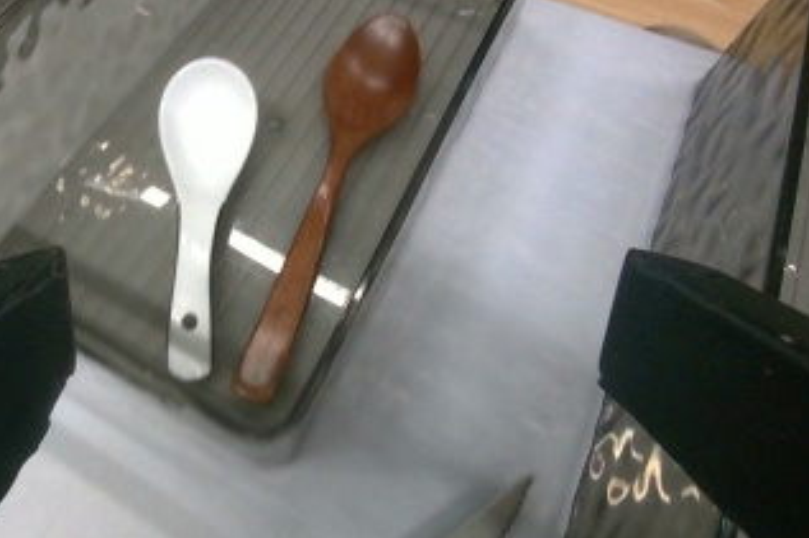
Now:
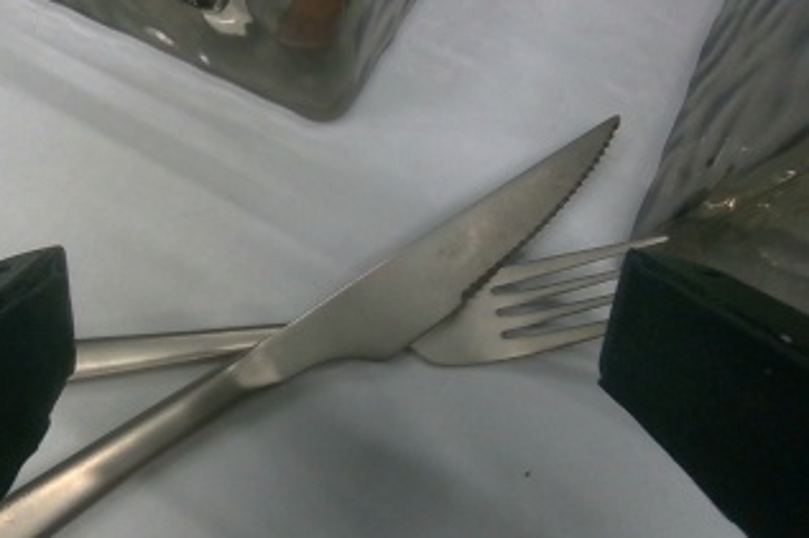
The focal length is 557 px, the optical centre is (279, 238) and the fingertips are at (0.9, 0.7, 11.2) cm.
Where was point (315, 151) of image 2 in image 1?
[266, 495]
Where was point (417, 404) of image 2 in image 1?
out of view
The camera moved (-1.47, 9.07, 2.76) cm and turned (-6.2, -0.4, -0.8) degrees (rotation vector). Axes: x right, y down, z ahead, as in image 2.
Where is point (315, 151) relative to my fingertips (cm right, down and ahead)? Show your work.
Match in image 1: (266, 495)
Lens distortion: small
With the camera's turn undone = (266, 495) rotated by (6.2, 0.4, 0.8) degrees = (267, 425)
Shift in y = 425 - 151 = 274 px
Pixels from centre = 425 - 238 = 187 px
Depth = (focal length * move down - pixels from centre * move ahead) / shift = (557 * 9.07 - 187 * 2.76) / 274 = (5051.99 - 516.12) / 274 = 4535.87 / 274 = 16.6 cm
Right of the camera = (x - centre x) * depth / focal length = (315 - 279) * 16.6 / 557 = 1.1 cm
Down from the camera = (y - centre y) * depth / focal length = (151 - 238) * 16.6 / 557 = -2.6 cm
Offset = (right, down, depth) - fingertips = (1.1, -2.6, 16.6) - (0.9, 0.7, 11.2) = (0.2, -3.3, 5.4) cm
Between the fingers? no
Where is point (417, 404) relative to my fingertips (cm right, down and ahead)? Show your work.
Match in image 1: out of view, so can't triangulate
Estimated depth ≈ 13.7 cm
Right of the camera = (x - centre x) * depth / focal length = (417 - 279) * 13.7 / 557 = 3.4 cm
Down from the camera = (y - centre y) * depth / focal length = (404 - 238) * 13.7 / 557 = 4.1 cm
Offset = (right, down, depth) - fingertips = (3.4, 4.1, 13.7) - (0.9, 0.7, 11.2) = (2.5, 3.4, 2.5) cm
Between the fingers? no
